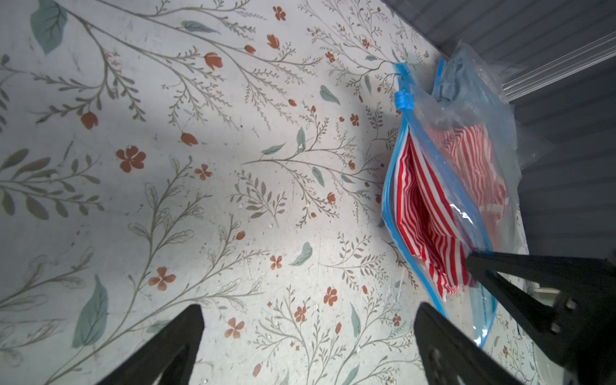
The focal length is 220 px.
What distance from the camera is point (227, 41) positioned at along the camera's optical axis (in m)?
0.202

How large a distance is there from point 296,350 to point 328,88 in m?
0.260

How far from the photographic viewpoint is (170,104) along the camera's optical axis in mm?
166

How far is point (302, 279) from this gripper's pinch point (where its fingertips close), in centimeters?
10.8

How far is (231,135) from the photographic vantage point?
188 millimetres

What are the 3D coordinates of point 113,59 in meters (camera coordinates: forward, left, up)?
(0.151, 0.136, 0.087)

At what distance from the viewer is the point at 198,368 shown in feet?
0.481

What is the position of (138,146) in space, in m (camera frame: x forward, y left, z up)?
(0.150, 0.118, 0.030)

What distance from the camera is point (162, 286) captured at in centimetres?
14.4

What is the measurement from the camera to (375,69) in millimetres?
325

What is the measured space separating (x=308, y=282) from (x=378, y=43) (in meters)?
0.349

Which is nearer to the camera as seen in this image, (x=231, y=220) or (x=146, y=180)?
(x=146, y=180)

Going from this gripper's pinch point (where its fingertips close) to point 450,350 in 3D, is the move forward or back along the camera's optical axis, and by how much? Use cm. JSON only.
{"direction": "back", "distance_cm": 2.3}

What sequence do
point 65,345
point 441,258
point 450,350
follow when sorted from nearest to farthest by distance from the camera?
point 450,350 → point 65,345 → point 441,258

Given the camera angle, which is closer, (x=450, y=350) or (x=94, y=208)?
(x=450, y=350)

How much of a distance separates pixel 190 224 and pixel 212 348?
0.084 metres

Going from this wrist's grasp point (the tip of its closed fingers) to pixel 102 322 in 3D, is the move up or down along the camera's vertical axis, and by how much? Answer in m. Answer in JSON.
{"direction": "down", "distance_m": 0.021}

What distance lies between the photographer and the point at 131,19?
16.2 centimetres

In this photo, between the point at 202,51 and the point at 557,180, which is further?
the point at 557,180

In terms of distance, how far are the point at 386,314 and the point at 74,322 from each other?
26.3 cm

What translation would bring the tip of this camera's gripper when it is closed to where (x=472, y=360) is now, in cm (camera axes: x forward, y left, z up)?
(-3.1, -4.9, 0.3)

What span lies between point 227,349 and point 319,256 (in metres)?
0.102

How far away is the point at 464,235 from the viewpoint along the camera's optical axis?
18.8cm

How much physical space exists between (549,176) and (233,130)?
2.600ft

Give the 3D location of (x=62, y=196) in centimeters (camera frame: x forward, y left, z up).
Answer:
(12.6, 14.4, -0.2)

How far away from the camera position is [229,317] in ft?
0.532

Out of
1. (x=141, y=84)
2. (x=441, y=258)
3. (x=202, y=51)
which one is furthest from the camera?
(x=441, y=258)
